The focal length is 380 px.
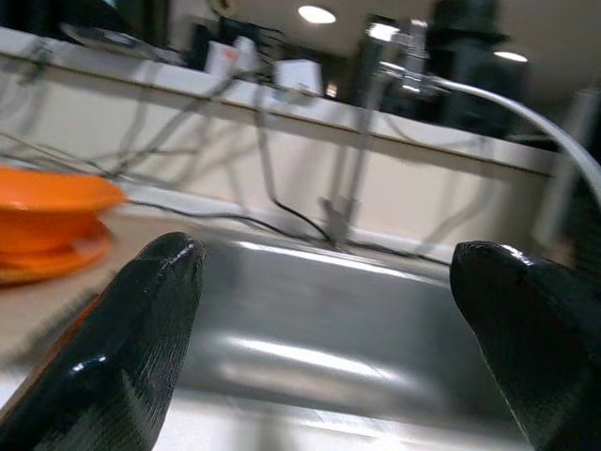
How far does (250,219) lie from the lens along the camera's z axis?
0.671 metres

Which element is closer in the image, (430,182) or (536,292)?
(536,292)

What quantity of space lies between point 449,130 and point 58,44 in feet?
2.158

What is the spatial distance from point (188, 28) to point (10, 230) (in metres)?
0.544

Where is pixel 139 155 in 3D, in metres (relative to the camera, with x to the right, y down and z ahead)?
(-0.280, -0.113, 0.646)

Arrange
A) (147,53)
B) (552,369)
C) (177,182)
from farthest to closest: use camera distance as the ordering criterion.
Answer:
(177,182), (147,53), (552,369)

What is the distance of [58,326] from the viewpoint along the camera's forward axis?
233mm

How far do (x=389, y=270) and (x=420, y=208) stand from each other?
0.512 ft

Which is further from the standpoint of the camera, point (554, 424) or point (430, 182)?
point (430, 182)

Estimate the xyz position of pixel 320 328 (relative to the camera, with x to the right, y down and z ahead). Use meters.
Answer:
(0.033, 0.177, 0.614)

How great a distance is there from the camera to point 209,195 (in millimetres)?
678

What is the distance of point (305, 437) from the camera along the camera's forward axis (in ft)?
0.609

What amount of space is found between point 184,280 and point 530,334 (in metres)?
0.072

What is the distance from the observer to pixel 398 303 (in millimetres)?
605

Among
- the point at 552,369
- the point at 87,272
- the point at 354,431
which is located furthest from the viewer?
the point at 87,272

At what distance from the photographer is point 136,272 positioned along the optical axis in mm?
73

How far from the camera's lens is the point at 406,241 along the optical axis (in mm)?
698

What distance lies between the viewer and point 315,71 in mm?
594

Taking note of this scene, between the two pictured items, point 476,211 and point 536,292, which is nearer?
point 536,292

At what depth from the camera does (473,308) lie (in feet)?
0.304

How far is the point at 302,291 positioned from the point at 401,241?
219 millimetres

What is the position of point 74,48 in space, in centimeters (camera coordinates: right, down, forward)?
(-36.6, -27.8, 60.0)

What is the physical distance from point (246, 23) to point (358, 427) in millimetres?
679
